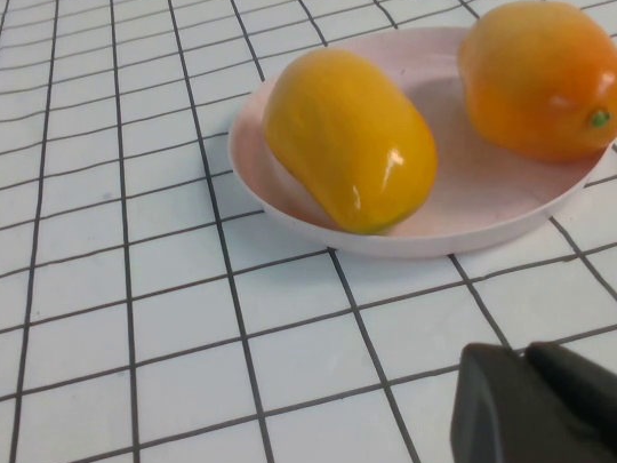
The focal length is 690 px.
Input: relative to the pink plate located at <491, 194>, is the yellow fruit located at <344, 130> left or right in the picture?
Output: Left
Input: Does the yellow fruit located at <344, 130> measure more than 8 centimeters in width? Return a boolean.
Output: False
